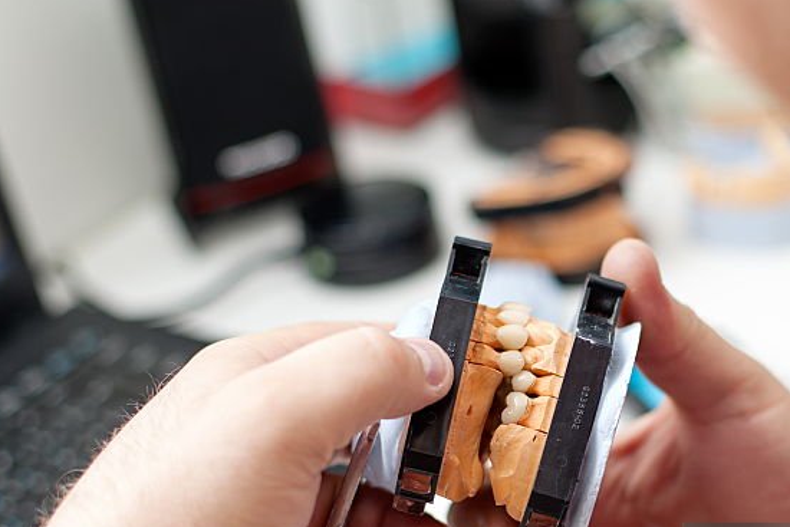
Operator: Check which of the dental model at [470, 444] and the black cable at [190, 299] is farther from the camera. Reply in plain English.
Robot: That's the black cable.
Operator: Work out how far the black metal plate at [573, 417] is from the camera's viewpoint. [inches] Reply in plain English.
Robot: Depth: 19.2 inches.
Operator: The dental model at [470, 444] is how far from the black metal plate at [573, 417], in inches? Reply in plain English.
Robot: I get 1.4 inches.
